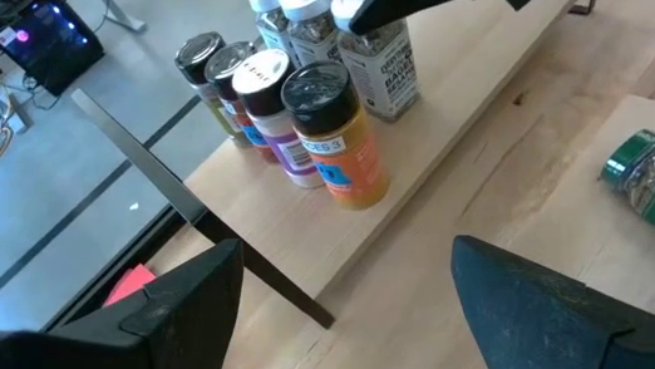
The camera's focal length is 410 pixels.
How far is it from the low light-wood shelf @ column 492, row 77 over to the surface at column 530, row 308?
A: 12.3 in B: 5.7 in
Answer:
A
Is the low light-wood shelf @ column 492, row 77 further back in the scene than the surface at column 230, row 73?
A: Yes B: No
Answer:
A
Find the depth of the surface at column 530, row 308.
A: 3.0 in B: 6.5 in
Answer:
A
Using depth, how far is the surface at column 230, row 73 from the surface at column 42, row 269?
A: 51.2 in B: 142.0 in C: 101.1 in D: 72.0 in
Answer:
D
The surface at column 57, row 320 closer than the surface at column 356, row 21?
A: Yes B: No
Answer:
B
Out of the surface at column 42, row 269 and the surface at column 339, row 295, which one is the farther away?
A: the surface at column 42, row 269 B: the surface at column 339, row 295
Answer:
A
